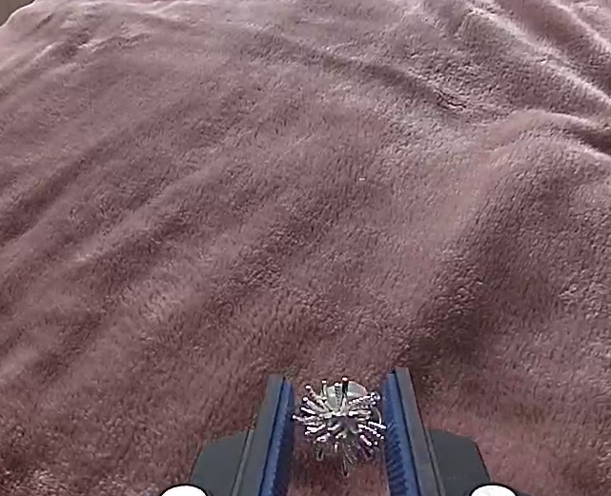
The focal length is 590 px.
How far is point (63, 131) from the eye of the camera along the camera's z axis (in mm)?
257

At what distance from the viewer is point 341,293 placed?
174 millimetres

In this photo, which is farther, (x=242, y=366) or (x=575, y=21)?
(x=575, y=21)

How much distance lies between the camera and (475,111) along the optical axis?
225 millimetres

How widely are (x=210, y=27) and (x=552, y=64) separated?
0.174 metres

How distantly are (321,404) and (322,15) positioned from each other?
218 mm

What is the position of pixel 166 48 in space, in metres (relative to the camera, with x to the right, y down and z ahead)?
(-0.073, -0.103, 0.286)

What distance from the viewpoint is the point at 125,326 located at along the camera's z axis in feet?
0.598

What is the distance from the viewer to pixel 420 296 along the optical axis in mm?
165

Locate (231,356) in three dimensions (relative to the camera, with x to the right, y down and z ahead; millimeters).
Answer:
(-22, 31, 167)

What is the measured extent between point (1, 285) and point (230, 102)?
122mm

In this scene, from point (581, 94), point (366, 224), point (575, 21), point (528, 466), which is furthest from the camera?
point (575, 21)

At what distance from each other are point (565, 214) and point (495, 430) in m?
0.076

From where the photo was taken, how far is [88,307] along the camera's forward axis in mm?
190

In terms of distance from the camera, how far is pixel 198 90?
25.5 centimetres

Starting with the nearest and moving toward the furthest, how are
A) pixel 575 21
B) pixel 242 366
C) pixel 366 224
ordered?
1. pixel 242 366
2. pixel 366 224
3. pixel 575 21

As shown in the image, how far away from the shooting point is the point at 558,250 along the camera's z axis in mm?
168

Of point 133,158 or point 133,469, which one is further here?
point 133,158

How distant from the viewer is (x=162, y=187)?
0.221 metres

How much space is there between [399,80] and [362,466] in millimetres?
161

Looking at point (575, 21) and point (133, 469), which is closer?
point (133, 469)

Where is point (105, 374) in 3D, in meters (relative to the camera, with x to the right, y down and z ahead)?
(-0.062, 0.039, 0.172)
